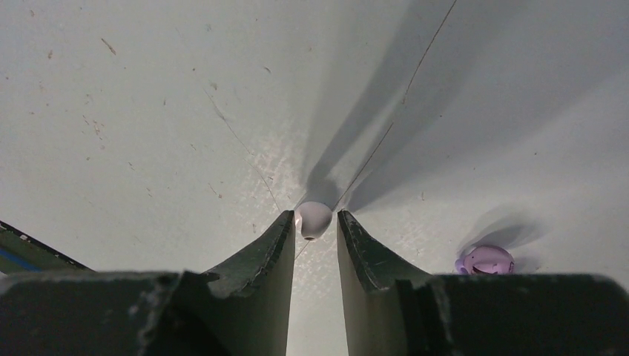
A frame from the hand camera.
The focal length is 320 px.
[request] Quick one, camera's view: which side of the purple earbud at pixel column 488, row 259 is farther from the gripper, right or left?
[reply] Right.
[request] To crop away whatever lies beyond the seated white earbud at pixel column 313, row 213, on the side opposite the purple earbud at pixel column 488, row 259, which edge of the image would you trim, left or right?
[reply] Left.
